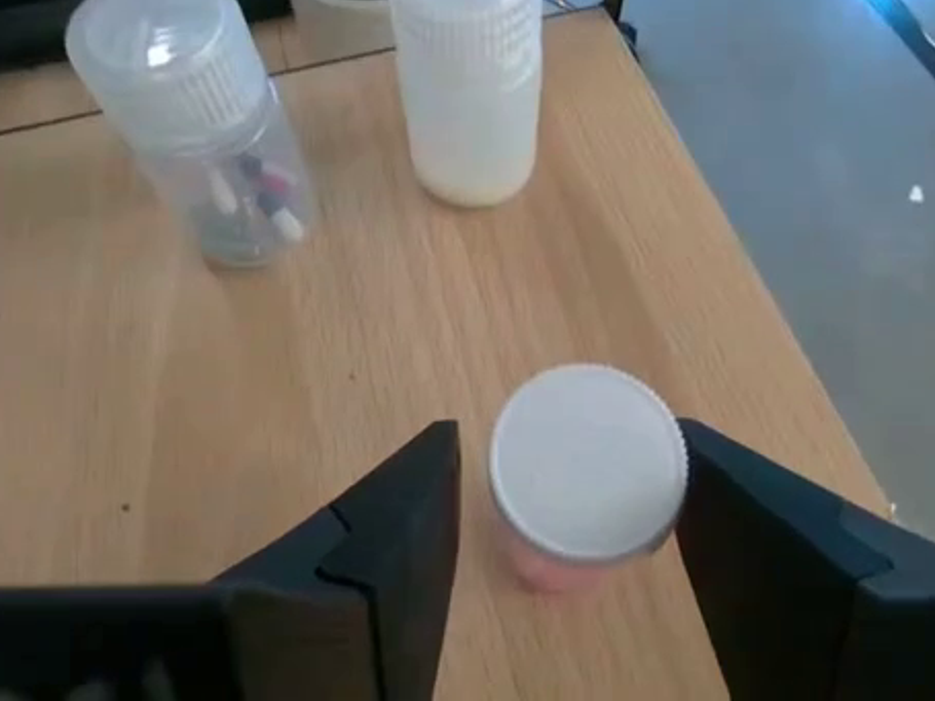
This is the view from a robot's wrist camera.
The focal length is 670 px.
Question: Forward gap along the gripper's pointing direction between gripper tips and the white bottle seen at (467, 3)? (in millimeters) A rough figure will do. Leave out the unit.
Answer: 48

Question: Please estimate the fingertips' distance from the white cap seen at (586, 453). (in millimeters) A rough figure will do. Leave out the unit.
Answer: 23

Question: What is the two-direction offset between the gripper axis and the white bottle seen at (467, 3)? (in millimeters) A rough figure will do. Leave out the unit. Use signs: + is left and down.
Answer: [+19, -70]

